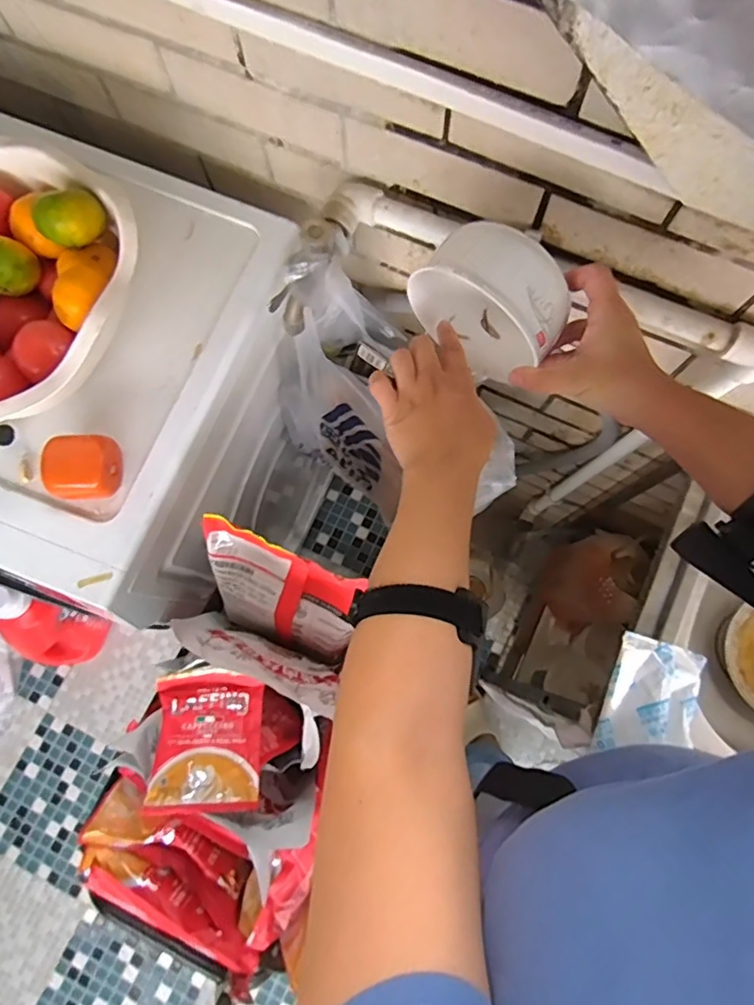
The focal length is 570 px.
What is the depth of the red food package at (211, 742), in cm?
47.9
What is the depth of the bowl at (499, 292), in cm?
47.5
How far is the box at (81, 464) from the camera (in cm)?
55.4
